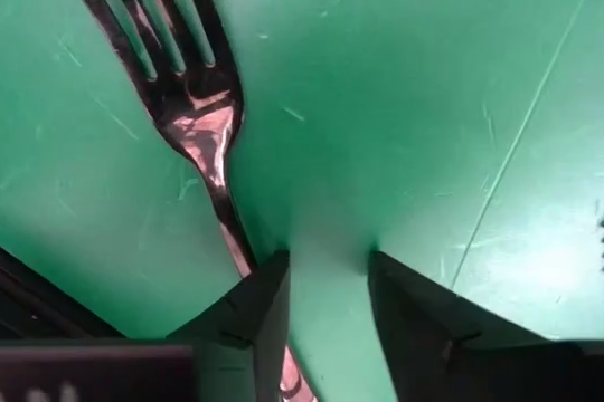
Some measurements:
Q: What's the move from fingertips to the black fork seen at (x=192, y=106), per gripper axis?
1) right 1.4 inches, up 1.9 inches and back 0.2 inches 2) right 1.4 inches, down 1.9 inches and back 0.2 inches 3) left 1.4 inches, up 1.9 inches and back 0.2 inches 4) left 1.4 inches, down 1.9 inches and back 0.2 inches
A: 3)
